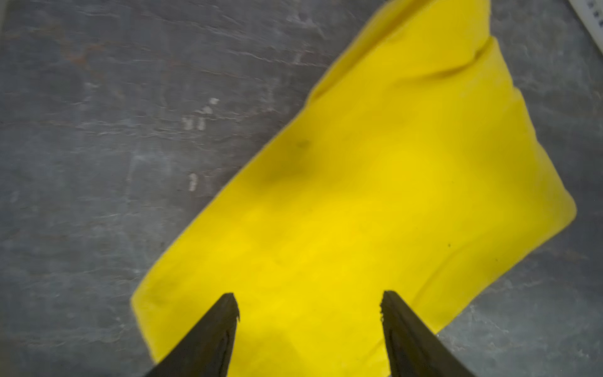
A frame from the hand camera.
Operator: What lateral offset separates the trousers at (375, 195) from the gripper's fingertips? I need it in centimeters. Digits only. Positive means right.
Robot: +6.0
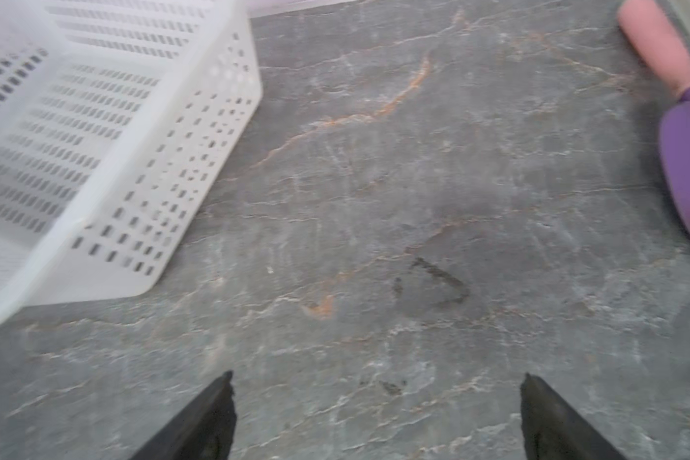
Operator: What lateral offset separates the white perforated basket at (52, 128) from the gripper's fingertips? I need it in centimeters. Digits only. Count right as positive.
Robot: -34.0
